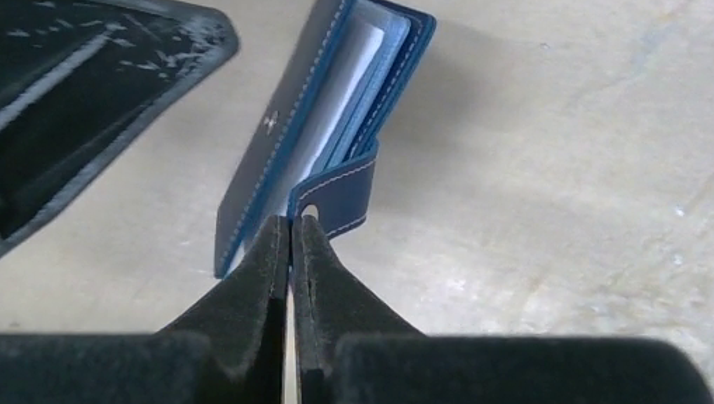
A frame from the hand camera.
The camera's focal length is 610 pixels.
camera depth of the spot at pixel (x=396, y=143): 25.6 cm
range to the spot at pixel (x=73, y=260): 29.9 cm
range the spot at pixel (x=281, y=254) to the spot at pixel (x=160, y=227): 18.8 cm
